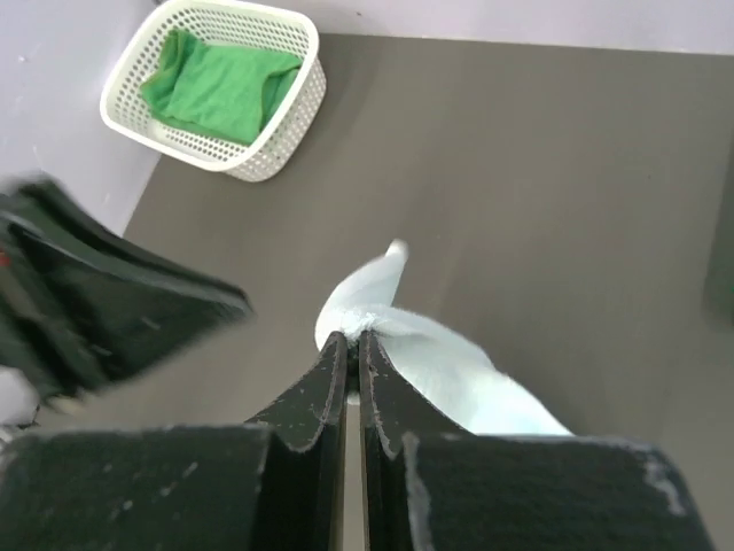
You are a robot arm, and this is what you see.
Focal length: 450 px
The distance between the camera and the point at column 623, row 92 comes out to 49.1 centimeters.
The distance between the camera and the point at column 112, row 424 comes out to 61.1 centimeters.
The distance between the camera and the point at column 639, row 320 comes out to 42.4 centimeters.
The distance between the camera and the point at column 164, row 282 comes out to 22.7 centimeters.
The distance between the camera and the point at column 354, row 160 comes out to 59.2 centimeters.
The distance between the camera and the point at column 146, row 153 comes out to 75.1 centimeters.
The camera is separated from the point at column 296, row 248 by 58.6 centimeters.
